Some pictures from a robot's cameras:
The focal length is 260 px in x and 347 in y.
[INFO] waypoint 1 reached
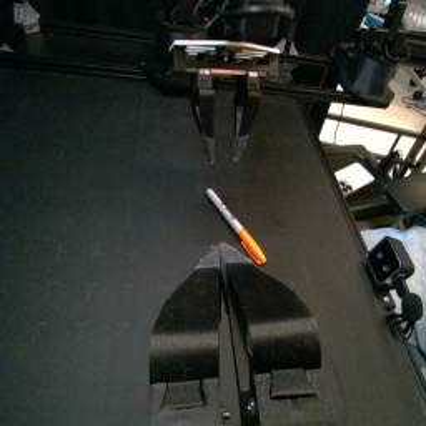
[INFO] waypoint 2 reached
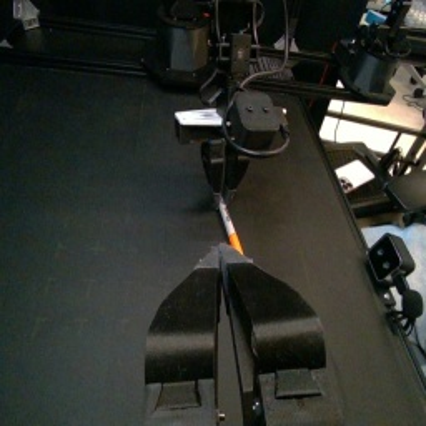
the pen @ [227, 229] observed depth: 42.4 cm.
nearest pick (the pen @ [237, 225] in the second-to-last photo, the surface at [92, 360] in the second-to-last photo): The surface at [92, 360] in the second-to-last photo.
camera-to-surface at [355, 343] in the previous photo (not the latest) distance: 36.2 cm.
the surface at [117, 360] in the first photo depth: 30.9 cm.
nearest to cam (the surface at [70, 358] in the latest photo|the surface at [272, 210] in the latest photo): The surface at [70, 358] in the latest photo.
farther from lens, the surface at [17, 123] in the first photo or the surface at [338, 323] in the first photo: The surface at [17, 123] in the first photo.
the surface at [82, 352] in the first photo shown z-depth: 30.9 cm.
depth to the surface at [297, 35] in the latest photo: 82.4 cm.
